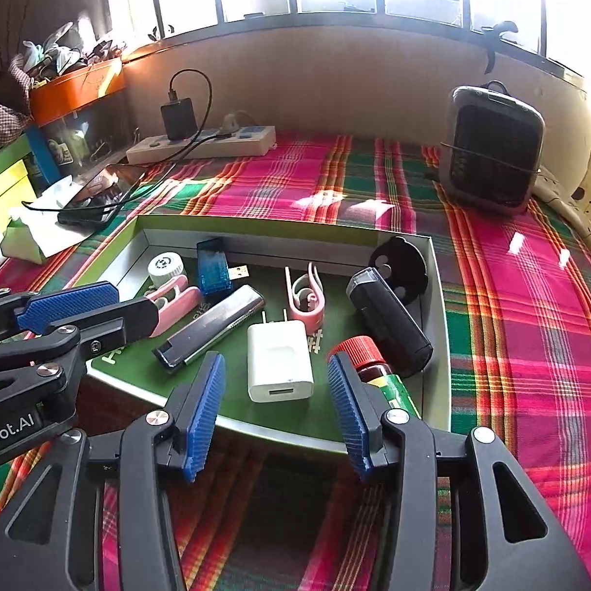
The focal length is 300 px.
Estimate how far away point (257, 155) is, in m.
0.401
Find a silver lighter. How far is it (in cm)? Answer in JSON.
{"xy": [210, 331], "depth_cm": 17.8}
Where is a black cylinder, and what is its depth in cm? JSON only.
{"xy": [388, 328], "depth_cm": 15.1}
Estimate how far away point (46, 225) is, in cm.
26.7
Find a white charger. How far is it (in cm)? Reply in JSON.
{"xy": [279, 367], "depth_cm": 14.6}
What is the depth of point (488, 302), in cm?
18.4
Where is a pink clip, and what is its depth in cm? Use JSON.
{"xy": [174, 301], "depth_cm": 18.9}
